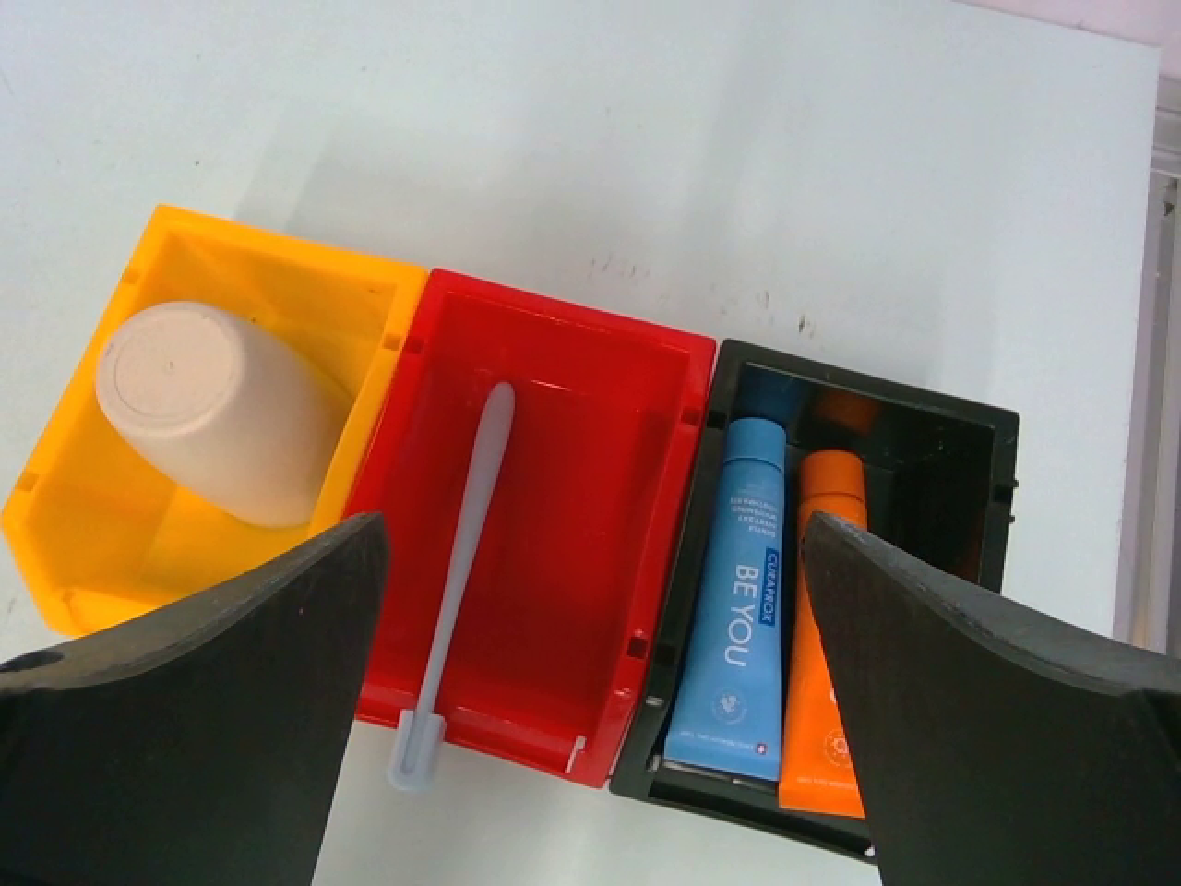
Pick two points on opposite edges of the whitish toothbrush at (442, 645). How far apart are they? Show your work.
Actual span ≈ 18.1 cm
Endpoints: (404, 791), (512, 388)
Apparent span = √((512 − 404)² + (791 − 388)²) = 417 px
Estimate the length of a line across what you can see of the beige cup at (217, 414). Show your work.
Actual span ≈ 6.8 cm
Endpoints: (177, 484), (266, 331)
Apparent span = √((266 − 177)² + (484 − 331)²) = 177 px
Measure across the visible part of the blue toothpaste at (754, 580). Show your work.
Actual span ≈ 14.7 cm
Endpoints: (719, 770), (783, 429)
Apparent span = √((783 − 719)² + (770 − 429)²) = 347 px
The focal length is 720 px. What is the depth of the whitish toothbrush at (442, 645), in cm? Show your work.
Distance from the camera = focal length × actual span ÷ apparent span = 720 × 18.1 ÷ 417 = 31.3 cm
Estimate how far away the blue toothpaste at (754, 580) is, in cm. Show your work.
Distance from the camera = focal length × actual span ÷ apparent span = 720 × 14.7 ÷ 347 = 30.5 cm
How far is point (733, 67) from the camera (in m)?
0.422
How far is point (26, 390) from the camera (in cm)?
36.0
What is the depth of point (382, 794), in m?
0.313
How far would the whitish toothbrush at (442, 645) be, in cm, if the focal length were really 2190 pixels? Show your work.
Distance from the camera = focal length × actual span ÷ apparent span = 2190 × 18.1 ÷ 417 = 95.1 cm
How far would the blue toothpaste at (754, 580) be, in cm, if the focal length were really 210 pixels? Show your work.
Distance from the camera = focal length × actual span ÷ apparent span = 210 × 14.7 ÷ 347 = 8.9 cm
